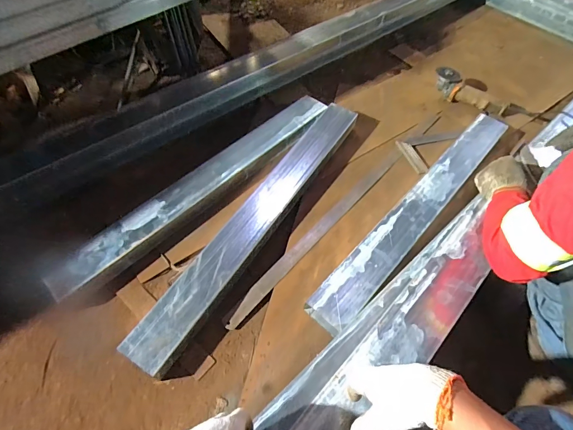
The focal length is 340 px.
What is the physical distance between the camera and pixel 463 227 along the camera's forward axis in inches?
28.51

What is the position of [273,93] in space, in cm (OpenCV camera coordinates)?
(-4.8, -44.6, 123.5)

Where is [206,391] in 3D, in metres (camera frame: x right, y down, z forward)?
(-0.165, 0.363, 0.692)

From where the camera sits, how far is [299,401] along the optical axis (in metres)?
0.556

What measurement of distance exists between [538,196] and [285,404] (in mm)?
509

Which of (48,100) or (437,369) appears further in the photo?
(48,100)

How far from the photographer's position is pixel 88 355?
2.356 ft

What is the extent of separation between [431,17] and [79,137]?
1571 mm

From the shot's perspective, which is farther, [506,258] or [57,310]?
[57,310]

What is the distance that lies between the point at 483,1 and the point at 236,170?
175.1cm

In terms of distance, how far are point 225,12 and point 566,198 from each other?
1.553 metres

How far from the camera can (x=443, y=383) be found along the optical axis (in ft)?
1.177

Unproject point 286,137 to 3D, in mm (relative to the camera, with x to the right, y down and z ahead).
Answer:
(1, -243, 1058)

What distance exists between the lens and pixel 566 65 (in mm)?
1483

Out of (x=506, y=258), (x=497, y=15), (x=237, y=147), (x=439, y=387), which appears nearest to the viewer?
(x=439, y=387)

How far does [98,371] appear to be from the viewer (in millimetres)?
701

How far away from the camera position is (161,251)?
2.760ft

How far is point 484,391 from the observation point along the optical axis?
745mm

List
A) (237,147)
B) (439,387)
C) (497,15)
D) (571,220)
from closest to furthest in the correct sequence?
(439,387), (571,220), (237,147), (497,15)

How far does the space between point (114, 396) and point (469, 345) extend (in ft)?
2.539

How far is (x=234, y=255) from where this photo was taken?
804 millimetres

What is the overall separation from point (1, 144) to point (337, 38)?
119.9 centimetres

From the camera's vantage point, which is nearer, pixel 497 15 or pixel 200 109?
pixel 200 109
